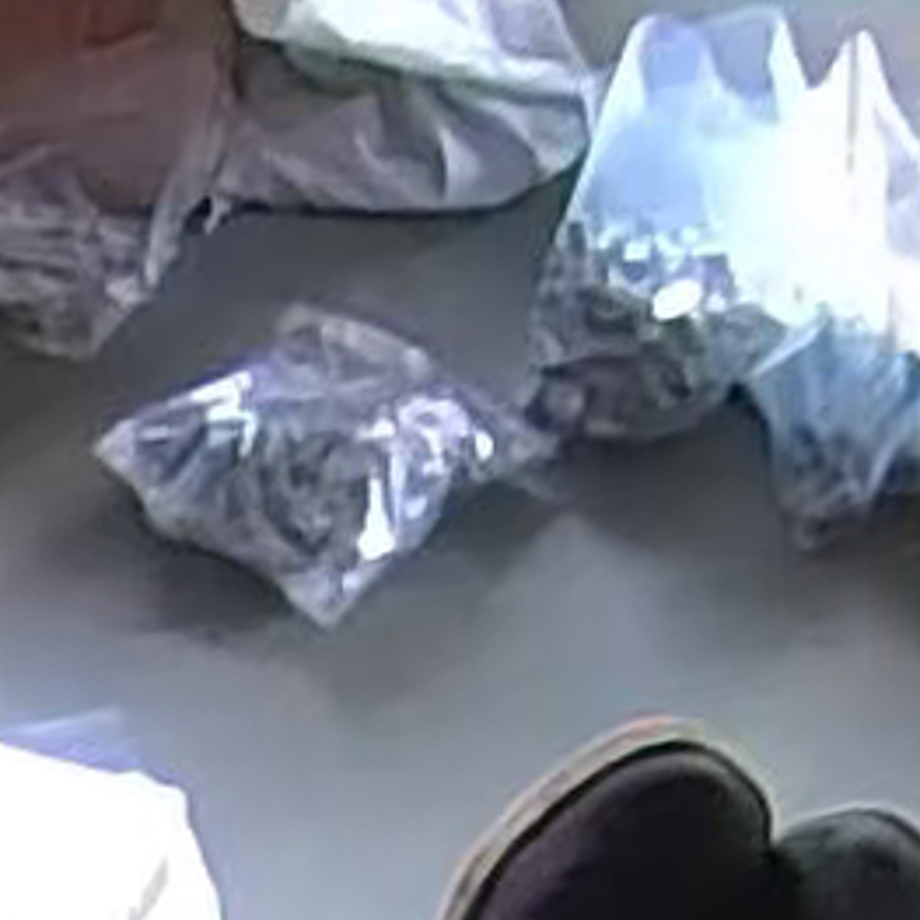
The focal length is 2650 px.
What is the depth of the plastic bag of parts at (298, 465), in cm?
124.3
